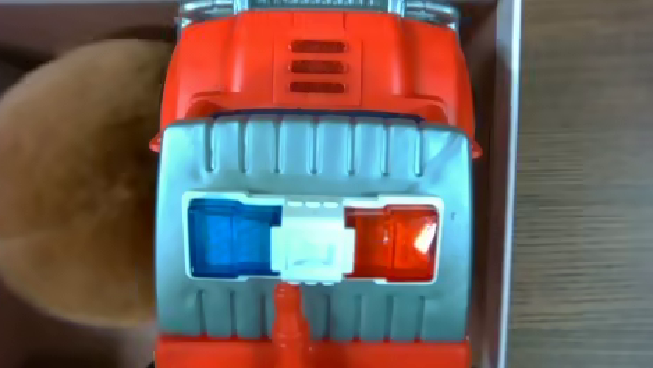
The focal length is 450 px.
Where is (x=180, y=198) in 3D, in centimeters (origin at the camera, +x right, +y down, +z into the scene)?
(-2.0, 0.2, 6.2)

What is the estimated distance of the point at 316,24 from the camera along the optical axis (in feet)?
0.224

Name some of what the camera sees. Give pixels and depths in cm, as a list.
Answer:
- red toy fire truck (315, 229): 6.1 cm

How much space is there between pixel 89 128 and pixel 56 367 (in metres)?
0.151

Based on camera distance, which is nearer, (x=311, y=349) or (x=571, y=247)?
(x=311, y=349)

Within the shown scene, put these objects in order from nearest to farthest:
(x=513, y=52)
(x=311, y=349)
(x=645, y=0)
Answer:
(x=311, y=349), (x=513, y=52), (x=645, y=0)

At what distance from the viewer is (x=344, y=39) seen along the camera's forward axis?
0.222ft

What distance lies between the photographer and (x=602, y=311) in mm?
191

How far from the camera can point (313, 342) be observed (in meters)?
0.062

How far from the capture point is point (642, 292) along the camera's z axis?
19.0 centimetres

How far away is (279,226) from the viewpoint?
0.062m

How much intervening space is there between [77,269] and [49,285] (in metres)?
0.010

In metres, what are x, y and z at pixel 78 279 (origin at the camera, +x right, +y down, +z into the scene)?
(-0.068, 0.026, 0.119)

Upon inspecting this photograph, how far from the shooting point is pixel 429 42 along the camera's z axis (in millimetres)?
71

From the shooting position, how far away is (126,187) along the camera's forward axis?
0.118 meters

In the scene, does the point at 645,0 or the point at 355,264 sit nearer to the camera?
the point at 355,264

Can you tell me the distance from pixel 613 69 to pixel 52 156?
0.210 m

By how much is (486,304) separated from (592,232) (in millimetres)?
109
